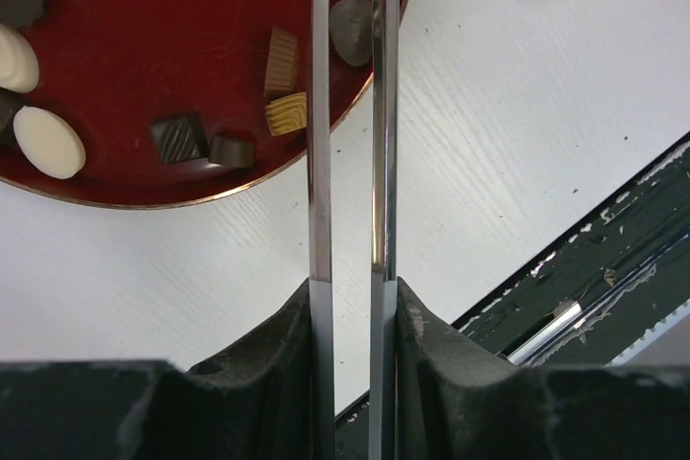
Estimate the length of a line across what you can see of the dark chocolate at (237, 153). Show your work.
True size ≈ 2.4 cm
Edge pixels: (210, 149), (254, 156)
Size in pixels = sqrt((254 - 210)^2 + (156 - 149)^2) = 45 px
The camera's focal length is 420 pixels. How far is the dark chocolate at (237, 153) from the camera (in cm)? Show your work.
Distance from the camera = focal length * true size / size in pixels = 420 * 2.4 / 45 = 22.4 cm
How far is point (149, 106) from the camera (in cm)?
23.8
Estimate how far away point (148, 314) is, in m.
0.275
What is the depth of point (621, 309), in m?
0.323
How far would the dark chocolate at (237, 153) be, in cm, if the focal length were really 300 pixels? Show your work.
Distance from the camera = focal length * true size / size in pixels = 300 * 2.4 / 45 = 16.0 cm
